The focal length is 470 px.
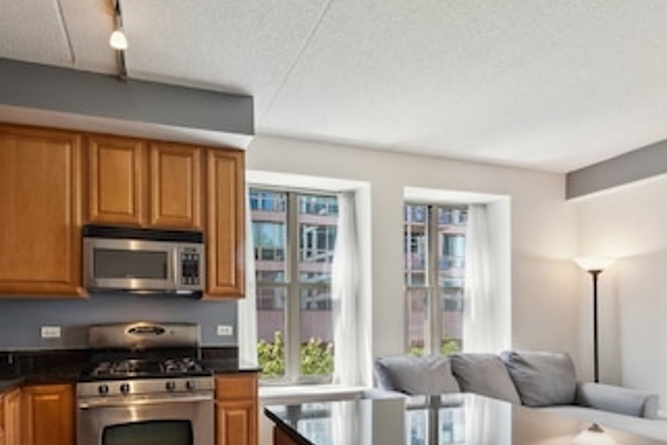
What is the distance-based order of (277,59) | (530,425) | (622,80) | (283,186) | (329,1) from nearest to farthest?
(530,425) < (329,1) < (277,59) < (622,80) < (283,186)

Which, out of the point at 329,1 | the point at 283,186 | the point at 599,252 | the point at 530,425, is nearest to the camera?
the point at 530,425

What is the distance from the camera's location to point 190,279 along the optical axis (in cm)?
299

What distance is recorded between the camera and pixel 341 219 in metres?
4.34

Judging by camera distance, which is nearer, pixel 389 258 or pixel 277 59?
pixel 277 59

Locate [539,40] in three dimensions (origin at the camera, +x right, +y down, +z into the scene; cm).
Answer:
(104, -91, 282)

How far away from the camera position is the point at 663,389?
4212 mm

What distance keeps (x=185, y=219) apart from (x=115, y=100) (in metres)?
0.83

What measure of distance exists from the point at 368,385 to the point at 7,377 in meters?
2.78

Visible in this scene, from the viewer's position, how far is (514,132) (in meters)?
4.11

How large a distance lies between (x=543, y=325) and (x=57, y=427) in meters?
4.44

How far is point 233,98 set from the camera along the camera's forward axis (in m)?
3.16

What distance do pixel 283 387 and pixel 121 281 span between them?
69.1 inches

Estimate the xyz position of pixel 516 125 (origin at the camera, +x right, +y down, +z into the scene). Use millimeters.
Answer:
(1351, -681, 3985)

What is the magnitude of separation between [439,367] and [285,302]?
1.40 meters

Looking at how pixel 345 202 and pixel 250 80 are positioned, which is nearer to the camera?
pixel 250 80

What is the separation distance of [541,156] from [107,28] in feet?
12.5

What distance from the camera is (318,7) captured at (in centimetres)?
240

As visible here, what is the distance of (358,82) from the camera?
314 cm

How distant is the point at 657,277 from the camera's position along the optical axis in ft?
14.6

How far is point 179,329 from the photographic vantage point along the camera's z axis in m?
3.22

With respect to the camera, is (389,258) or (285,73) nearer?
(285,73)

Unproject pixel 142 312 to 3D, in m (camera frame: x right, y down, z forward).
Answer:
(-1.41, 0.67, 3.18)
